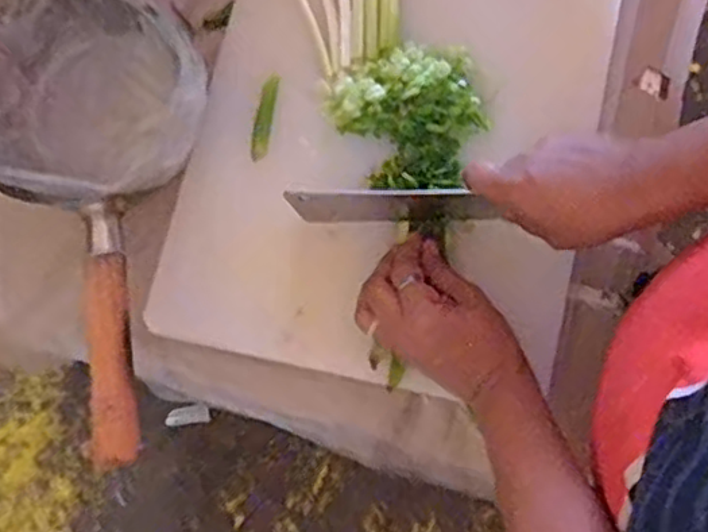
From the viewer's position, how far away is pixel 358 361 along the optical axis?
1.962 feet

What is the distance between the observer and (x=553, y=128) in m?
0.596

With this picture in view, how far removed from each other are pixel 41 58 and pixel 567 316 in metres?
0.450

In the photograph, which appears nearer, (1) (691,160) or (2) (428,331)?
(1) (691,160)

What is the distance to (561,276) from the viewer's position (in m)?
0.608

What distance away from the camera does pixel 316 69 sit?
0.621 metres

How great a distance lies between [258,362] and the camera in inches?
24.24

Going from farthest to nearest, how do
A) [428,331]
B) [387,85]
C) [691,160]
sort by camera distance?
[387,85] > [428,331] > [691,160]

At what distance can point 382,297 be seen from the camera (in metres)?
0.555

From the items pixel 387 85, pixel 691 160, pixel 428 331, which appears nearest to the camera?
pixel 691 160

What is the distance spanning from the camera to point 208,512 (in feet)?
4.610

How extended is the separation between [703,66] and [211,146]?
110.2cm

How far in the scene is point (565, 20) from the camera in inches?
23.81

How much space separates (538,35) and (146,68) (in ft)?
1.042

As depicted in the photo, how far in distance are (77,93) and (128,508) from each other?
98.0 cm

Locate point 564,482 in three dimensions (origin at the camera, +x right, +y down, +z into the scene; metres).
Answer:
(0.127, 0.129, 0.473)

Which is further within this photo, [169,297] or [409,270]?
[169,297]

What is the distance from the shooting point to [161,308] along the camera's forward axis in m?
0.616

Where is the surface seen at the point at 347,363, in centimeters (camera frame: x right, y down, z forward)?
(-0.3, 7.1, 60.0)

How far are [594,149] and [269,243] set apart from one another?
264 mm

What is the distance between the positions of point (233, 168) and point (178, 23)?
0.134 metres

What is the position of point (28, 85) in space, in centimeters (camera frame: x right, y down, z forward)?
(-24.5, -14.0, 62.3)

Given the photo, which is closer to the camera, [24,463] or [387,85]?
[387,85]
